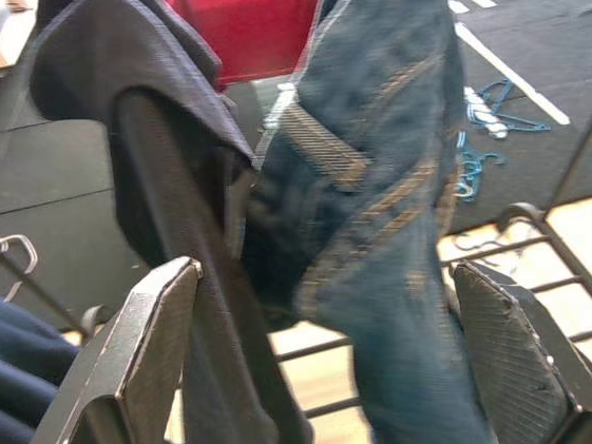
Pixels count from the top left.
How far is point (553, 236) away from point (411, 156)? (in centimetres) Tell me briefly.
Around 80.0 cm, point to point.

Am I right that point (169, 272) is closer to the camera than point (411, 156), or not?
Yes.

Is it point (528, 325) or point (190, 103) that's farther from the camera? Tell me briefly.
Point (190, 103) is the farther one.

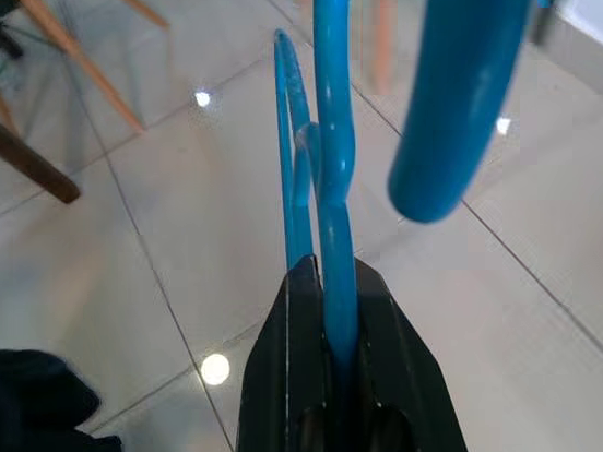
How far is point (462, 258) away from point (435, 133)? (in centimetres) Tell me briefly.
Around 84.2 cm, point to point.

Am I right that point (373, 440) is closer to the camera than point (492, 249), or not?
Yes.

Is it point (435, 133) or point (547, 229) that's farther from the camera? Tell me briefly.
Point (547, 229) is the farther one.

